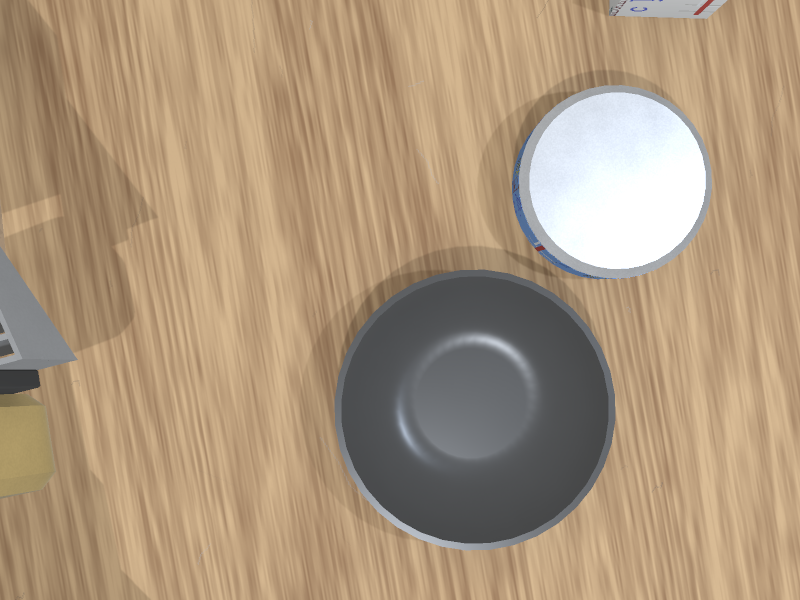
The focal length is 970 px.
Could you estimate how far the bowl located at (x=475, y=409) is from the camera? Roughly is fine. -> 0.46 m
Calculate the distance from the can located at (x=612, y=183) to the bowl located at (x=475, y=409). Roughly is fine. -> 0.12 m
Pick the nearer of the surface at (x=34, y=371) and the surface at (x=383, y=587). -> the surface at (x=34, y=371)
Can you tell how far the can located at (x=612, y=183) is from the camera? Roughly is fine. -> 0.42 m
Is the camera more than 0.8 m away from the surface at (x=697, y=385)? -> no
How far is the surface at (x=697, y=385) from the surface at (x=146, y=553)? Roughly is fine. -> 0.27 m
